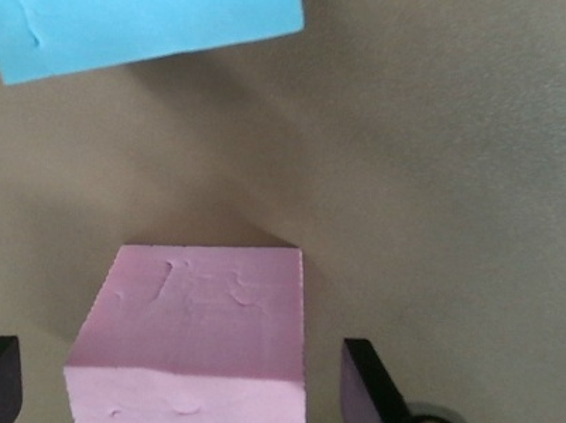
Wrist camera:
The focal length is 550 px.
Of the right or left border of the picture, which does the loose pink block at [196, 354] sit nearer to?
left

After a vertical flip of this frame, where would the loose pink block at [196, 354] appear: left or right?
left

